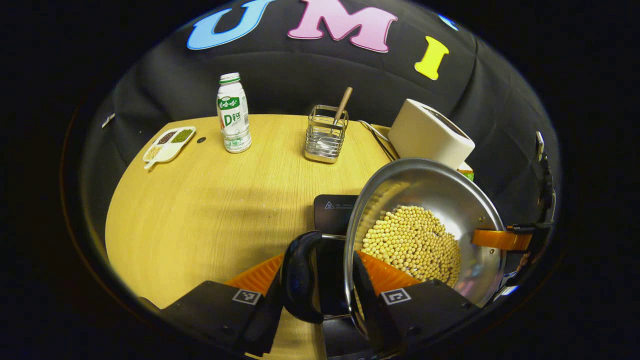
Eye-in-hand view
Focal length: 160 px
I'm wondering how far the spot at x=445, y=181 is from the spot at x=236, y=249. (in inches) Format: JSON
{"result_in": 12.7}
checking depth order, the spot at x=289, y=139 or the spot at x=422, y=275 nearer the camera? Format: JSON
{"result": "spot at x=422, y=275"}
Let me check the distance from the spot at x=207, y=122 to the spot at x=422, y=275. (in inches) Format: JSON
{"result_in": 26.9}
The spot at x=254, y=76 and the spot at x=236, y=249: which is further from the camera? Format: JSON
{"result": "spot at x=254, y=76"}
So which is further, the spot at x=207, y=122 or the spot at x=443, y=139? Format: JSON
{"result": "spot at x=207, y=122"}
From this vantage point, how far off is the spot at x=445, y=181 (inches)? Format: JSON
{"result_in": 7.3}
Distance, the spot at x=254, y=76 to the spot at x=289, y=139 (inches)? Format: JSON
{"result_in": 12.7}
